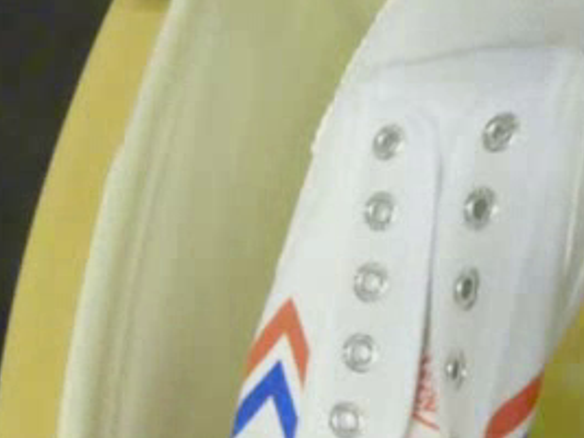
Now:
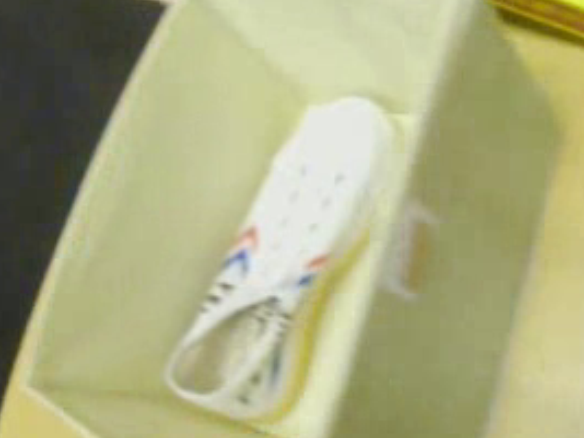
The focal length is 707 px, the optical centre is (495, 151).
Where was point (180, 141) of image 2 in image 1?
[267, 183]
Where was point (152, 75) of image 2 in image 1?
[203, 49]
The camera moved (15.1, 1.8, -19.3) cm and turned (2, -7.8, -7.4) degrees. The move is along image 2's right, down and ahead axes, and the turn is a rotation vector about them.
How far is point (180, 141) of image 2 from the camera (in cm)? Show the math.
Same point in image 1: (267, 183)
Lens distortion: too large to triangulate
Depth ~ 39.9 cm
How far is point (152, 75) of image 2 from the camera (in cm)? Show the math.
Same point in image 1: (203, 49)
Lens distortion: too large to triangulate
Depth ~ 37.2 cm
